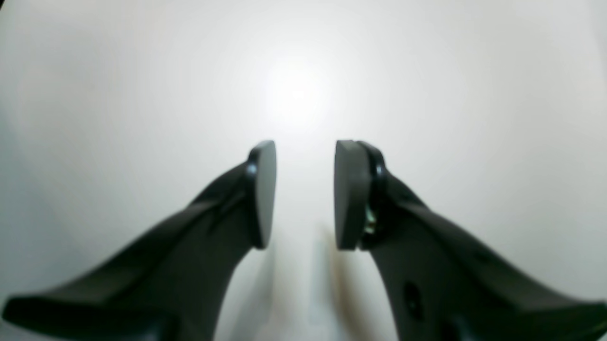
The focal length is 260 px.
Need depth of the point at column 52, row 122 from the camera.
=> about 20.0 cm
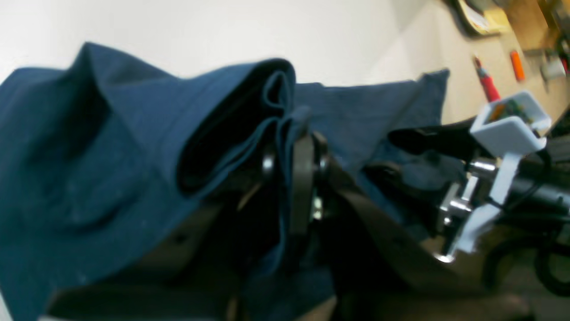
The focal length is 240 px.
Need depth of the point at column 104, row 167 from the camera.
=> about 13.8 cm
